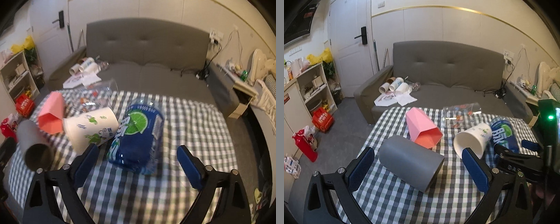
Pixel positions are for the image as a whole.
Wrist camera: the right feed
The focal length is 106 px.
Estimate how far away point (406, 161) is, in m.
0.15
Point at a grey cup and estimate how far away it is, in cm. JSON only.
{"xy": [411, 161], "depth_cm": 14.6}
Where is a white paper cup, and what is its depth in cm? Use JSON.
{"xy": [473, 138], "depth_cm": 17.7}
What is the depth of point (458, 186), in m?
0.16
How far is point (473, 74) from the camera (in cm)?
87.1
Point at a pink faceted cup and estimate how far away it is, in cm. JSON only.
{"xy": [422, 128], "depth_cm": 20.6}
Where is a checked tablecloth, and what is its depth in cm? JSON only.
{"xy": [394, 198], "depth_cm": 15.0}
